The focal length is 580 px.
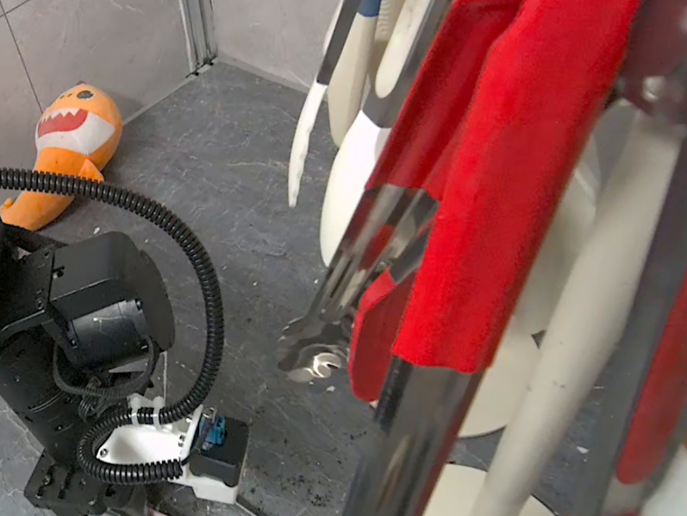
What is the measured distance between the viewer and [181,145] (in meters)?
0.740

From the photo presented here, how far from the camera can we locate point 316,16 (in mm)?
752

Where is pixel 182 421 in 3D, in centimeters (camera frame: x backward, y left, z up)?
(-33.2, 9.3, -9.1)

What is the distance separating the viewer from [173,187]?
0.684 metres

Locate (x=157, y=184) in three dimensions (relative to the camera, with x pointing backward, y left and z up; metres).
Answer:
(-0.693, 0.225, 0.087)

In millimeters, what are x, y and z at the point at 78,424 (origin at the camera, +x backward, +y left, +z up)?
(-321, 157, -95)

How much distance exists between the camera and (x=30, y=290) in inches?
10.47

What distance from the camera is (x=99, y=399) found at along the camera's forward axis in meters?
0.309

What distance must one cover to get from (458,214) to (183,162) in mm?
621

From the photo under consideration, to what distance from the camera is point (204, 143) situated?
0.741 m

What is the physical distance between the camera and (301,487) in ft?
1.469

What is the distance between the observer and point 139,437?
1.082ft

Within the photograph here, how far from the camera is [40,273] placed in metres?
0.272

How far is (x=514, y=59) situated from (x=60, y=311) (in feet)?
0.722

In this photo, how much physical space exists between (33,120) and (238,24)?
1.047 feet
